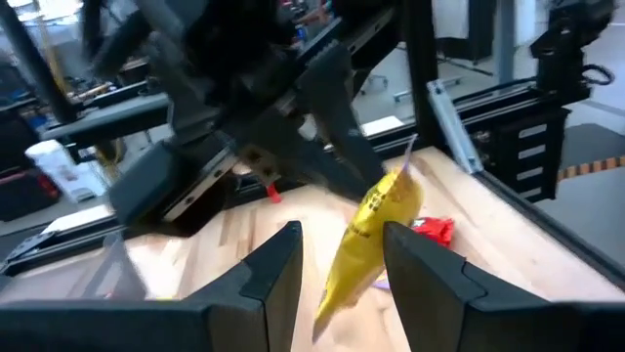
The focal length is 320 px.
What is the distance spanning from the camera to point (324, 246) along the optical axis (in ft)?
1.254

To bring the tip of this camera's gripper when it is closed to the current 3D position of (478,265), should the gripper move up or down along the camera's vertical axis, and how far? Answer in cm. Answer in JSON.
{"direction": "down", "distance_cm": 6.4}

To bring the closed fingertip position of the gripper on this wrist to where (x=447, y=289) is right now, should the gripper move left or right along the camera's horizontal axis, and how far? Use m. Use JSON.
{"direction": "right", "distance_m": 0.017}

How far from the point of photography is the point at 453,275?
0.068 m

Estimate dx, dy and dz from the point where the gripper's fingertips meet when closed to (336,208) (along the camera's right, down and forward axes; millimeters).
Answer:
(19, 23, 334)

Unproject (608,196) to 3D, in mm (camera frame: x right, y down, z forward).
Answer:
(1281, 75, 1366)

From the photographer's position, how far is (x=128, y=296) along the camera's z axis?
356 millimetres

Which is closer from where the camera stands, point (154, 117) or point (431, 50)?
point (431, 50)

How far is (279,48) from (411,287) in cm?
12.4

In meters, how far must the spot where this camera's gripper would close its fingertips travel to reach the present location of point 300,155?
0.050

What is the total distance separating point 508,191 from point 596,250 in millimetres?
112

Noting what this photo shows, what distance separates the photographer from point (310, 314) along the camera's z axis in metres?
0.304

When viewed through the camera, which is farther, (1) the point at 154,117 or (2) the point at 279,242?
(1) the point at 154,117

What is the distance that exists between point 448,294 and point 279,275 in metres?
0.035

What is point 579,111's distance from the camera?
206.1cm

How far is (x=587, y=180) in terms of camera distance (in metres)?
1.487

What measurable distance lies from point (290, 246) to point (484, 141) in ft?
1.791

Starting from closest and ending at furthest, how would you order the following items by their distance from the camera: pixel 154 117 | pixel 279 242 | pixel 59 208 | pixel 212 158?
pixel 279 242 → pixel 212 158 → pixel 154 117 → pixel 59 208

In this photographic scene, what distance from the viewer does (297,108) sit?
0.535ft

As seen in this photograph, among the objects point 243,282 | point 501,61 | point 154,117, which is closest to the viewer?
point 243,282

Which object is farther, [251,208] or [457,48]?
[457,48]

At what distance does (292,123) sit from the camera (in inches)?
5.71

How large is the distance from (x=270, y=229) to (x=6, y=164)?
4.109 m

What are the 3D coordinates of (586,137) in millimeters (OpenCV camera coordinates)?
(1556, -238, 1795)

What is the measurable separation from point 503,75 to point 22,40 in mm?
2412

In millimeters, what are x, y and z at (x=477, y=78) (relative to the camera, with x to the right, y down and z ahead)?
(1587, -981, 3083)

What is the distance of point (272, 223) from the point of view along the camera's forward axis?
0.454 meters
